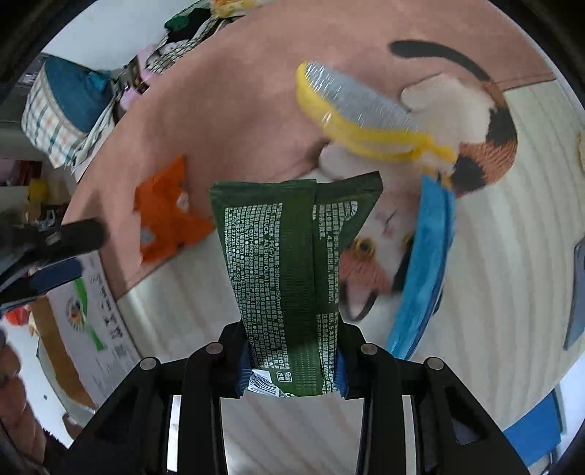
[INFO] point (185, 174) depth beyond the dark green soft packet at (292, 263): 14 cm.
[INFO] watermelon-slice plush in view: No.
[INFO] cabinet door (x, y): No cabinet door in view.
